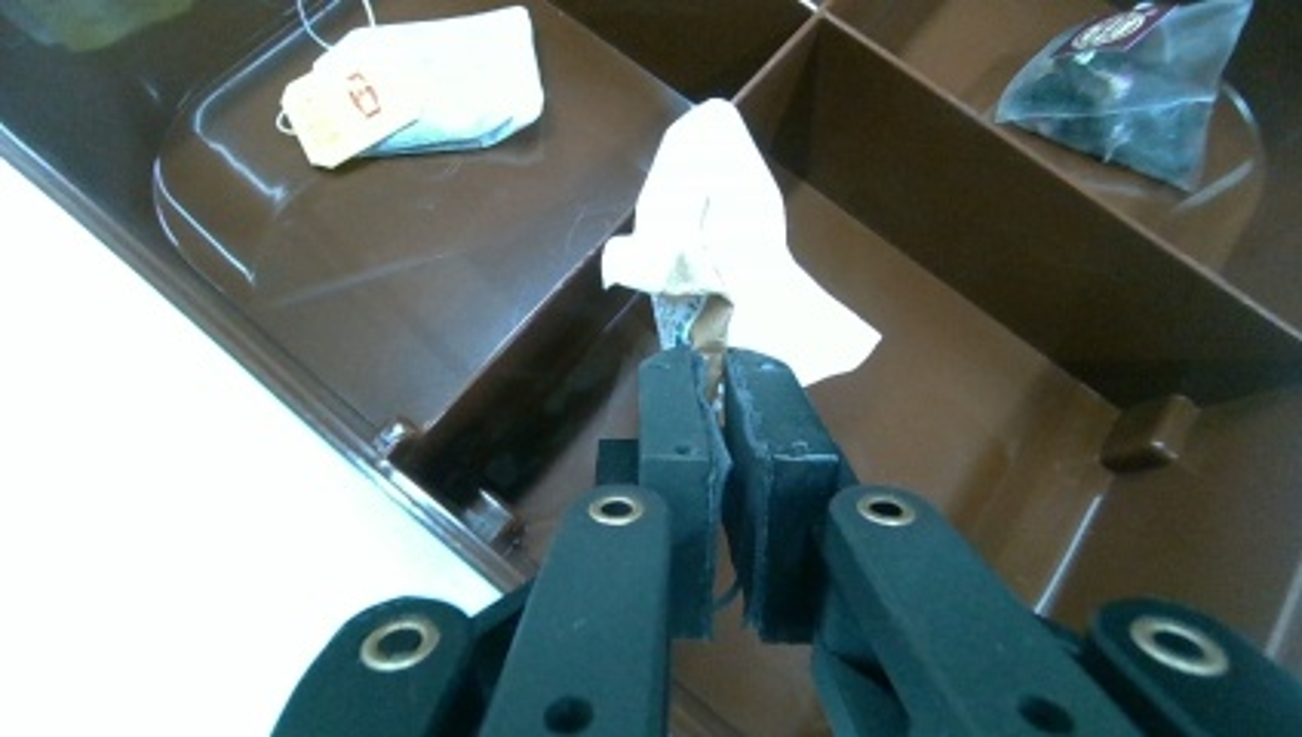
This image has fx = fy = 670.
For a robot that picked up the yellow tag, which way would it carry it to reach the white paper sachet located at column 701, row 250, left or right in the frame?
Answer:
right
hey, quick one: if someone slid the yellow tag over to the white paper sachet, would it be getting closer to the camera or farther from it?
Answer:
closer
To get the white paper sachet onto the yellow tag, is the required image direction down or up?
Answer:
up
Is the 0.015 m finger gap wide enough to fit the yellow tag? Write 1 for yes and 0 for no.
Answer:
0
